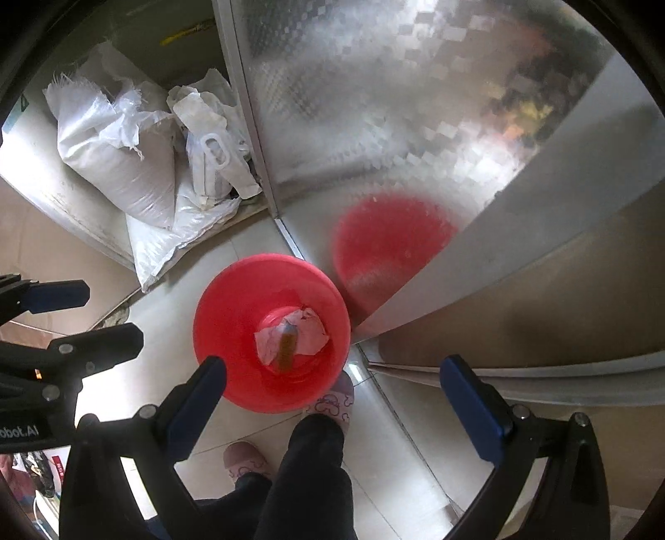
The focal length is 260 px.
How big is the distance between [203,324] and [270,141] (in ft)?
0.877

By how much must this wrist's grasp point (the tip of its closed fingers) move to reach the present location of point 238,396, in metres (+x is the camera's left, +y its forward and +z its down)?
(0.138, 0.182, 0.125)

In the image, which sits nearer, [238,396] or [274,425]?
[238,396]

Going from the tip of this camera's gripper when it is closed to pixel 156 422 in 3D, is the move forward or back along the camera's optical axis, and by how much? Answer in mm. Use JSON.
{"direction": "back", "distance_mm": 74}

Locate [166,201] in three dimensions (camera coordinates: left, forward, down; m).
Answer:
(0.347, 0.415, -0.166)

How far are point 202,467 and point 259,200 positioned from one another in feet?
2.209

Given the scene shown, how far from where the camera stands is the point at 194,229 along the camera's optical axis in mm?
461

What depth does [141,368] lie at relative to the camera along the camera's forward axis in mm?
497

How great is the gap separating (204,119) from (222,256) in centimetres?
35.6

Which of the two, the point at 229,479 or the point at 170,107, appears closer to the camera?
the point at 170,107

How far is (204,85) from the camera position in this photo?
10.74 inches

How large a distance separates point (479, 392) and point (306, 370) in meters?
0.454

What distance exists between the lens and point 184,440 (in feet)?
0.198

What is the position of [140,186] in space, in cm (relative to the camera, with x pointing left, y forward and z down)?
(35.6, 33.5, -17.5)

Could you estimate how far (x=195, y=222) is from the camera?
0.459 metres

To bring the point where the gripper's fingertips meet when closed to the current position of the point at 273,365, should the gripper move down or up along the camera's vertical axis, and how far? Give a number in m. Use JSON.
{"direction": "down", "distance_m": 0.138}

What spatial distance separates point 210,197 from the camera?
45.6 centimetres

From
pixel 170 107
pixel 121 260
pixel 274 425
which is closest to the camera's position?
pixel 170 107

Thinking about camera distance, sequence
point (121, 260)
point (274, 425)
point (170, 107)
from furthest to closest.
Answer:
point (274, 425)
point (121, 260)
point (170, 107)

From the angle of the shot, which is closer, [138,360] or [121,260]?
[121,260]

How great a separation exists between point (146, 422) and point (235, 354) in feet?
1.287

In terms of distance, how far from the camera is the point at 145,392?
48.1 cm

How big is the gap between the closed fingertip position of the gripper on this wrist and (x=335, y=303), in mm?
212

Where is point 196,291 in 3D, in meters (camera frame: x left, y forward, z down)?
(0.349, 0.568, 0.025)

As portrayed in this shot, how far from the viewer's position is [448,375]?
95mm

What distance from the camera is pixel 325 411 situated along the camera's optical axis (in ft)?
1.433

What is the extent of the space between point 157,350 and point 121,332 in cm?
58.9
